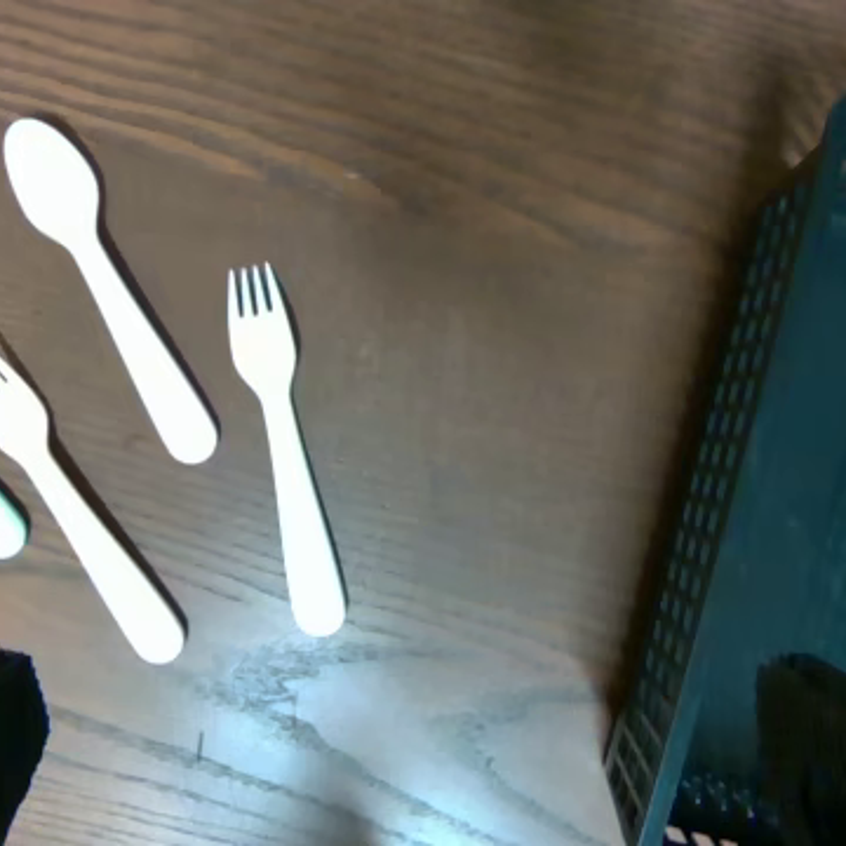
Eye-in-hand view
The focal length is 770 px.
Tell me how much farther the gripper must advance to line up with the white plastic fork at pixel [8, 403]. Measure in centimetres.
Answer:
22.8 cm
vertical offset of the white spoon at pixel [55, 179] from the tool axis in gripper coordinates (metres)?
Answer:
Up by 0.024 m
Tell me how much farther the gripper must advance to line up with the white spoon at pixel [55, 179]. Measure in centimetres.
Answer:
26.3 cm
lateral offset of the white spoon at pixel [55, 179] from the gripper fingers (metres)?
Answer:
Left by 0.141 m
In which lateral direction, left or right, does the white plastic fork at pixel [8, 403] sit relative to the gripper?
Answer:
Left
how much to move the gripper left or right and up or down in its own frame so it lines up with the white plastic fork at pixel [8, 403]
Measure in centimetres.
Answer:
Left by 16.4 cm, down by 6.4 cm
